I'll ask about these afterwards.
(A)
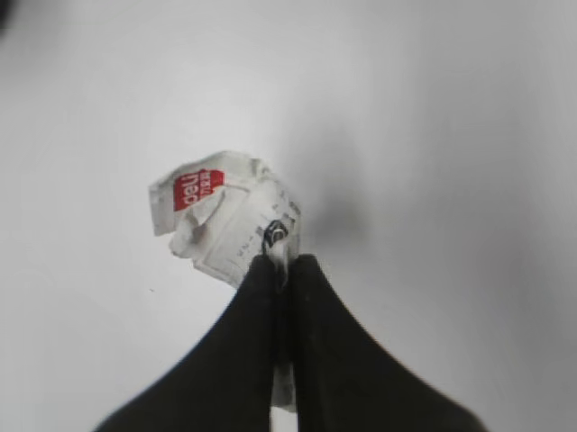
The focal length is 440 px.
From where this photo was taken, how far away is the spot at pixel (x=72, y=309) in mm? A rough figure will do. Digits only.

231

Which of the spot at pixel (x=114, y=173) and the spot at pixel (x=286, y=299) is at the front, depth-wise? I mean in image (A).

spot at pixel (x=286, y=299)

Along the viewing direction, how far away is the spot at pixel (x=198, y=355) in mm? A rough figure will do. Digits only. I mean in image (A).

75

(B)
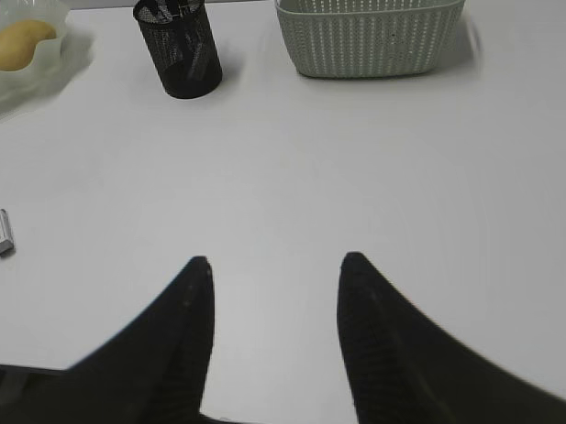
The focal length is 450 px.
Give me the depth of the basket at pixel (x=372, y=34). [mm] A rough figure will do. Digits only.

451

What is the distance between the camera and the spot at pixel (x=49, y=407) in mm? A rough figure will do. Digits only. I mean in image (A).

238

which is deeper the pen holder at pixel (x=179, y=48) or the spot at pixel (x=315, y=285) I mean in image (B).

pen holder at pixel (x=179, y=48)

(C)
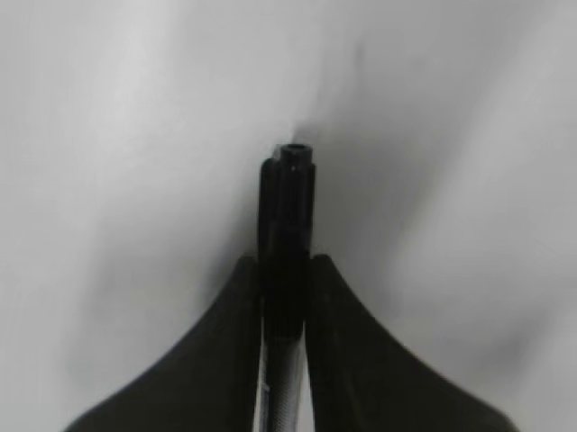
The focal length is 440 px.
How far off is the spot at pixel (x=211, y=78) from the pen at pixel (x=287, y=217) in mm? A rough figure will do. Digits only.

37

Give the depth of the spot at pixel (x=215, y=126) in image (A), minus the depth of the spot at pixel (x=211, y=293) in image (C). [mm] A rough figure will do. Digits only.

87

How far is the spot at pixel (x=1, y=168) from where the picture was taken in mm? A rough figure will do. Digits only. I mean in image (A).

224

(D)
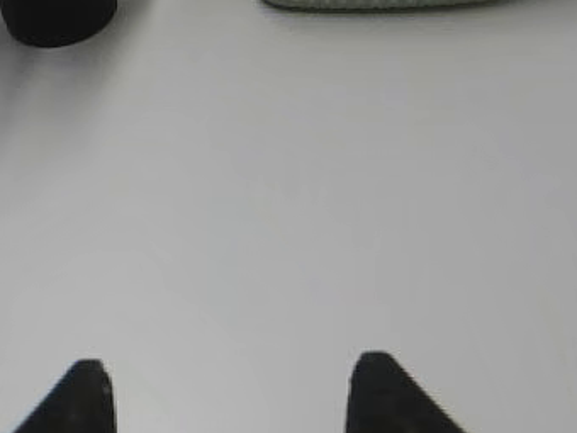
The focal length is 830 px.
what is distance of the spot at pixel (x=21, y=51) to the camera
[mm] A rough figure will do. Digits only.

521

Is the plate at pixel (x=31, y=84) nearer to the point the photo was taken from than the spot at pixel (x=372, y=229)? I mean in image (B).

No.

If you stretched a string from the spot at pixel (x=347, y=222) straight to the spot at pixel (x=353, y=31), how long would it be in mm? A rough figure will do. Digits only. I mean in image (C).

48

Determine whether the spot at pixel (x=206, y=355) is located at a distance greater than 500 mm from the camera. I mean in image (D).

No.

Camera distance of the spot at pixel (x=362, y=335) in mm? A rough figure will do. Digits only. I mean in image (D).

376

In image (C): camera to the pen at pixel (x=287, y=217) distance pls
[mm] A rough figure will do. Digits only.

107

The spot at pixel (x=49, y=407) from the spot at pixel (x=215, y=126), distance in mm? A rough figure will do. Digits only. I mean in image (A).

175

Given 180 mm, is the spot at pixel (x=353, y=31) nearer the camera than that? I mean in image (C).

Yes.

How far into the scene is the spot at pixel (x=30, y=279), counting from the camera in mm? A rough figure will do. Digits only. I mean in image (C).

122

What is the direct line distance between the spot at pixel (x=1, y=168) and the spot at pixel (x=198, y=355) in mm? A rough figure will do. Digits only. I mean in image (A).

202

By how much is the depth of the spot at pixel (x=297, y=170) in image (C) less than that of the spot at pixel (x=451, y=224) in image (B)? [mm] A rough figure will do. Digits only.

278

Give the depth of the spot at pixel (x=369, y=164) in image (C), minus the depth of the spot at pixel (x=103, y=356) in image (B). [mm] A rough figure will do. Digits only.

39

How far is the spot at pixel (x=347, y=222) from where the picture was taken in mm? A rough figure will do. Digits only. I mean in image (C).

120

